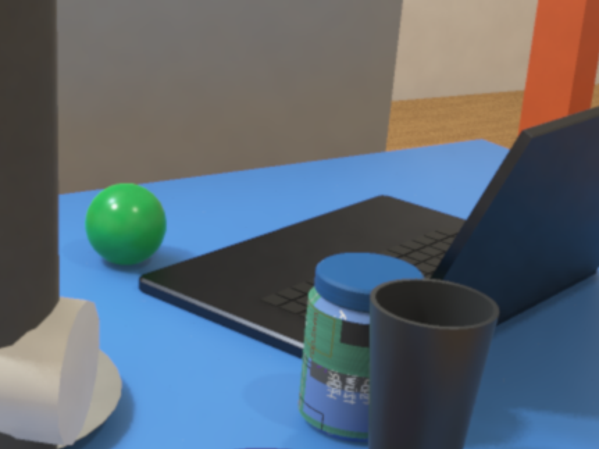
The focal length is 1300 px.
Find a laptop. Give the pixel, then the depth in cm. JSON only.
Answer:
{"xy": [499, 248], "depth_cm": 87.2}

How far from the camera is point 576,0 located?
8.918 ft

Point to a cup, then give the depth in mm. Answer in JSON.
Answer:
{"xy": [424, 381], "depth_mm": 717}

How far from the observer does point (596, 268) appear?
113.3 centimetres

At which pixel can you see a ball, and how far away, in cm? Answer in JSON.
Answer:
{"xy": [125, 224], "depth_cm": 102.1}

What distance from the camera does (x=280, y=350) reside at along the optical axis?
92.9 cm

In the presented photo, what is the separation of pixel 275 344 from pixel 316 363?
0.422 feet

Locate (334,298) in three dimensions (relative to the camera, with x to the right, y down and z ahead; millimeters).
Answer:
(21, 45, 786)

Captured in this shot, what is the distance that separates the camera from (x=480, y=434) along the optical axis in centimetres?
83.7

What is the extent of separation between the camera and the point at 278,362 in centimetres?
91.1

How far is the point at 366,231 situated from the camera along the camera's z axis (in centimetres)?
115.5

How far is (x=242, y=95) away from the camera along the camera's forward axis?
1.531 m

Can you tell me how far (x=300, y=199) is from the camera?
4.149 feet

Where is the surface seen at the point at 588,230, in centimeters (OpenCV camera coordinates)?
(22.5, 0.4, 101.6)
